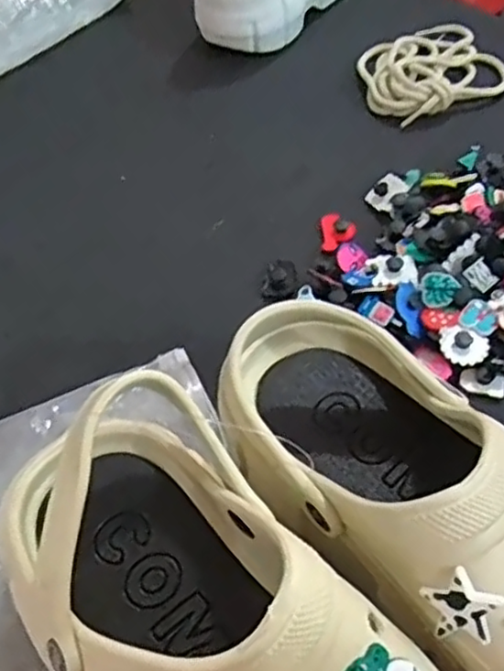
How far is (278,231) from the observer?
0.508 metres

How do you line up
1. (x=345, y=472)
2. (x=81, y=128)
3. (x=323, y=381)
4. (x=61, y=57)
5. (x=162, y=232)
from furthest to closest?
(x=61, y=57), (x=81, y=128), (x=162, y=232), (x=323, y=381), (x=345, y=472)

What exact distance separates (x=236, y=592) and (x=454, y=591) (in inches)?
3.66

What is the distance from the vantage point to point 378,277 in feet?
1.460

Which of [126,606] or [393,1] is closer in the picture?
[126,606]

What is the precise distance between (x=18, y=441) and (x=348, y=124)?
381mm

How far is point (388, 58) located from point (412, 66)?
0.036m

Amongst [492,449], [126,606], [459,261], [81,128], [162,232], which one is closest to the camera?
[492,449]

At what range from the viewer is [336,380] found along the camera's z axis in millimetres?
340

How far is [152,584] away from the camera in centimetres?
27.9

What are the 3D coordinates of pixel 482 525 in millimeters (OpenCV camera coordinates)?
(80, 66, 228)

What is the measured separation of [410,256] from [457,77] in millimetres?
239

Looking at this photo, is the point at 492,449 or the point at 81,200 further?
the point at 81,200

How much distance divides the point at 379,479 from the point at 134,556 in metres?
0.114

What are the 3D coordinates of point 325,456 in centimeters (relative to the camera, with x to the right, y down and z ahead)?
(3.5, 5.7, 31.3)

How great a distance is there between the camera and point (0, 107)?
2.102 ft

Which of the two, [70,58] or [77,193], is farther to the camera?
[70,58]

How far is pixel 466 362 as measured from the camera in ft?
1.288

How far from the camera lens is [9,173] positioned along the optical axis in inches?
23.32

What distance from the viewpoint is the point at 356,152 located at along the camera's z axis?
1.841 ft

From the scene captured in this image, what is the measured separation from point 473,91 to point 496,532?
448mm

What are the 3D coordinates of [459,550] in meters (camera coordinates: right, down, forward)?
(0.072, 0.074, 0.226)

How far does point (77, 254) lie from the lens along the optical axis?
21.07 inches
